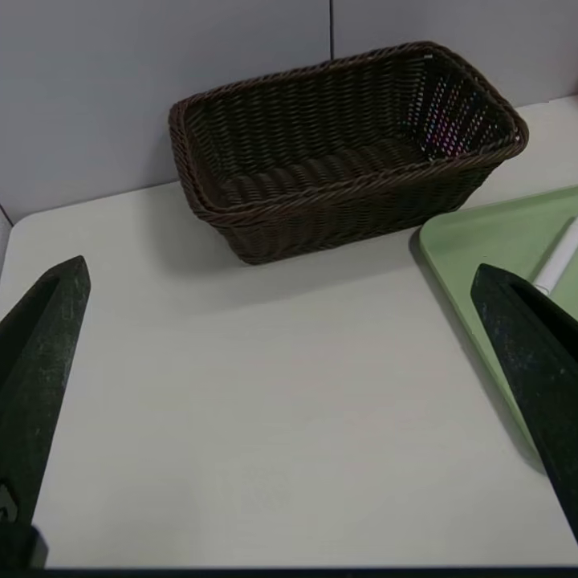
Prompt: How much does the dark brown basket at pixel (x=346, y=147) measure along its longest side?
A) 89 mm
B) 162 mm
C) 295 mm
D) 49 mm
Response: C

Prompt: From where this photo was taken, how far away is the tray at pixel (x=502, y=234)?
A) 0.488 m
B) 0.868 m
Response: A

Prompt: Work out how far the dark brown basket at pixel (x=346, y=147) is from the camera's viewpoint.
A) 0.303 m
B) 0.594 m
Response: B

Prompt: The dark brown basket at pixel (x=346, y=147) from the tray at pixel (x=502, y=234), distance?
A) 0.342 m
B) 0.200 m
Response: B

